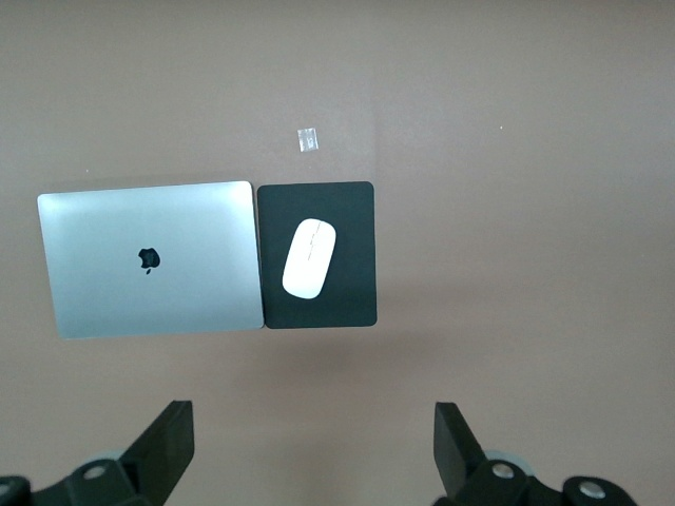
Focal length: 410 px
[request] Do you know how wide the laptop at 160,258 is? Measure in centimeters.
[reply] Around 21.0 centimeters, I'd say.
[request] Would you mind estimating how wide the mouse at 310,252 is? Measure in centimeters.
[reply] About 6.0 centimeters, judging by the image.
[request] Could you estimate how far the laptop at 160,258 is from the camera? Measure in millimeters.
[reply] Estimated at 576 millimeters.
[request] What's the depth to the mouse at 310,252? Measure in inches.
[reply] I'd estimate 22.1 inches.
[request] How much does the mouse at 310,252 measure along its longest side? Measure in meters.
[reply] Around 0.111 meters, longest side.
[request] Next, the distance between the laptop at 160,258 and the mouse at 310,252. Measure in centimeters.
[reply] It comes to 21.4 centimeters.
